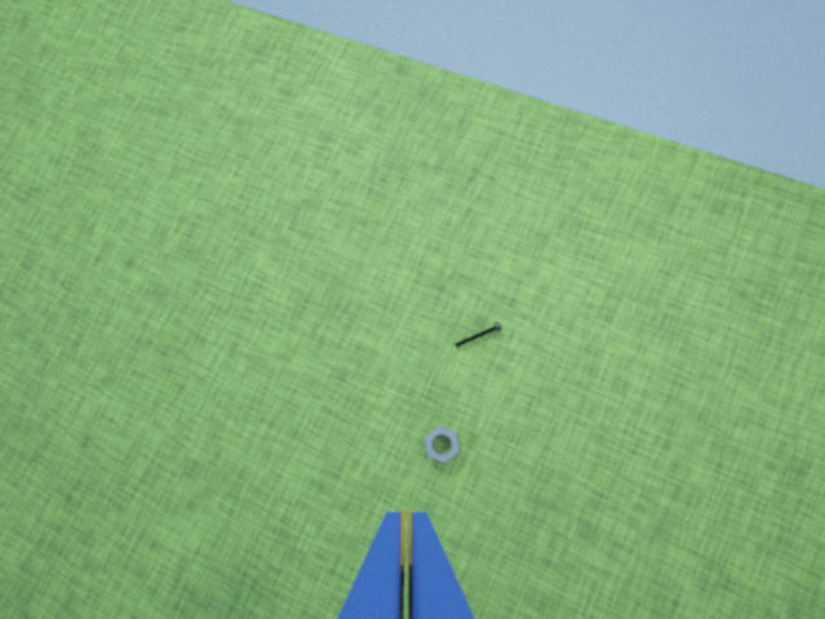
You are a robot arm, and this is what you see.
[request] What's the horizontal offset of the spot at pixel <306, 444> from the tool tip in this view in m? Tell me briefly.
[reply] Approximately 0.066 m left.
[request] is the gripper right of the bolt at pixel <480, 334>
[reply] no
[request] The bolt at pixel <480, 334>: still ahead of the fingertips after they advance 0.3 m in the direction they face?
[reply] no
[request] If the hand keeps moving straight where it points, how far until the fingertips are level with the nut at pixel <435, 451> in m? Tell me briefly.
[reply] I'd say 0.155 m.
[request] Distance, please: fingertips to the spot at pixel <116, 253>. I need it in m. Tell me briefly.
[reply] Something like 0.340 m.
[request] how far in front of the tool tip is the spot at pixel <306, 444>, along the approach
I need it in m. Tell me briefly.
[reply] Something like 0.178 m.
